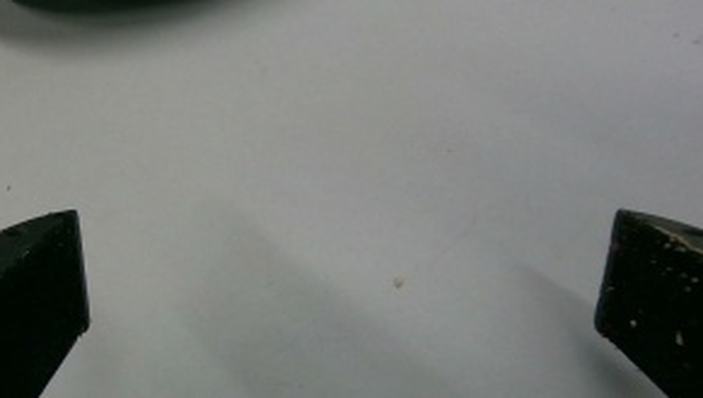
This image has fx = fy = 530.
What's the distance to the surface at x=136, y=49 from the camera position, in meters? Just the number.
0.17
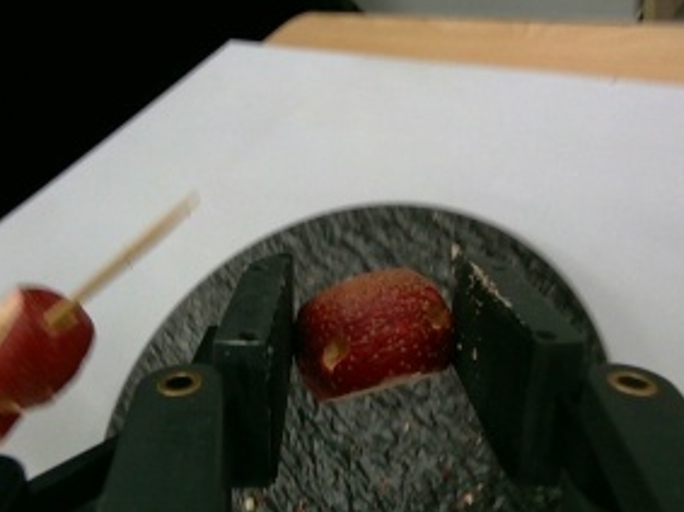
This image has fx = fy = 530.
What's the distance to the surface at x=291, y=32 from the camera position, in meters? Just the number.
0.56
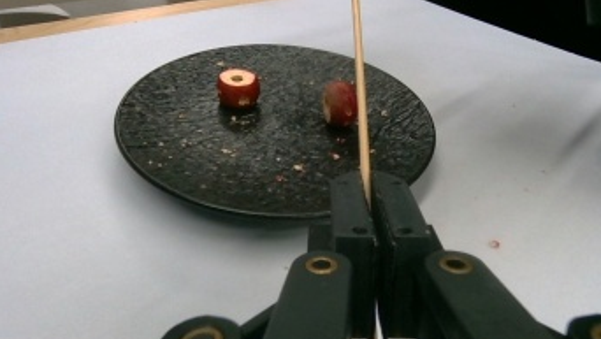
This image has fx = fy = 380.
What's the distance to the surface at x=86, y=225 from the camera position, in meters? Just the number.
0.20
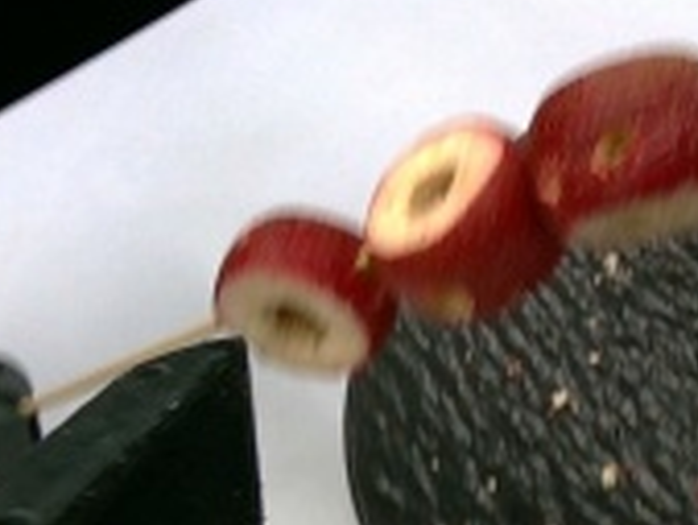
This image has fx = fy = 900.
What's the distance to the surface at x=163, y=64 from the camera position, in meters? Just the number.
0.49
